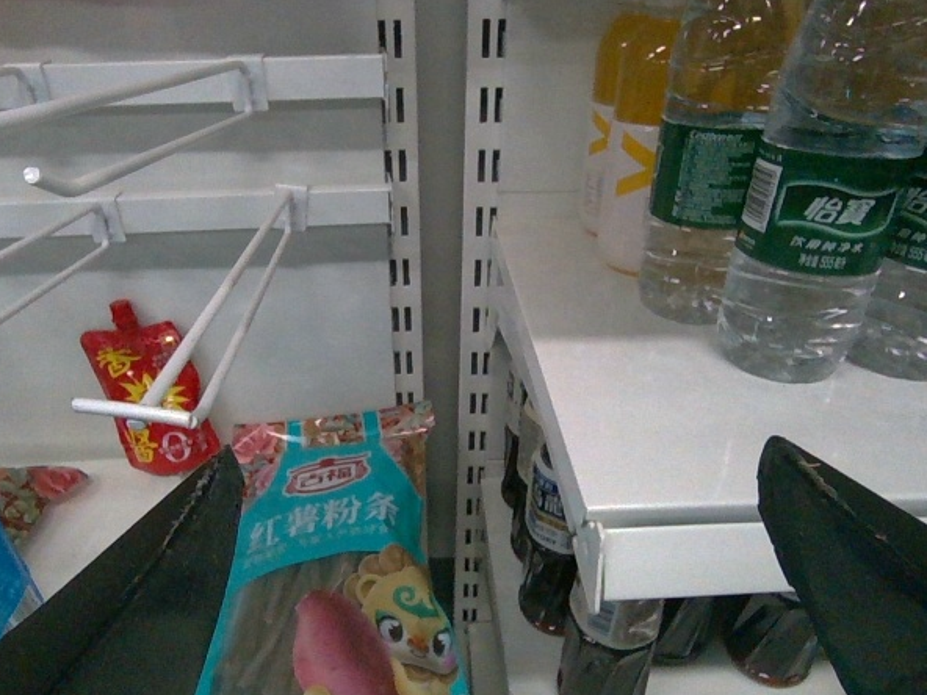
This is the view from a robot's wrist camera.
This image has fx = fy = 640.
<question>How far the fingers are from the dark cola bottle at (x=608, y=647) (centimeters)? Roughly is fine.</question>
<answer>I'd put it at 37 cm.</answer>
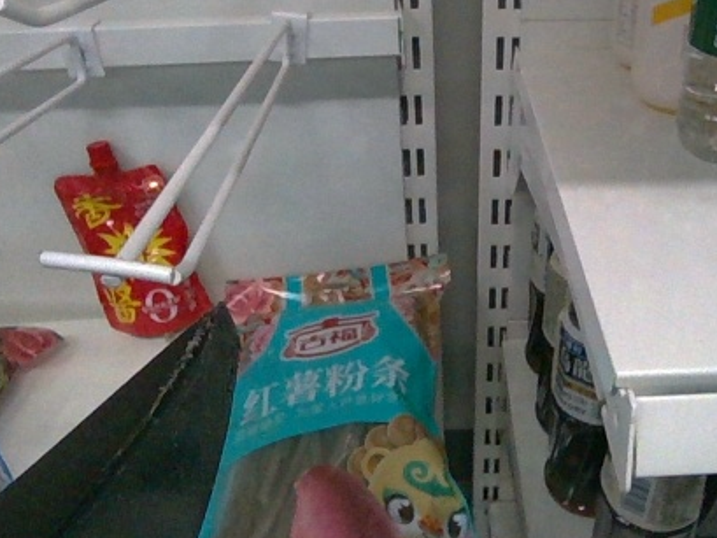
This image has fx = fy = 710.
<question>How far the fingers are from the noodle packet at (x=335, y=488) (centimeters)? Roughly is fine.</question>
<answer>I'd put it at 38 cm.</answer>
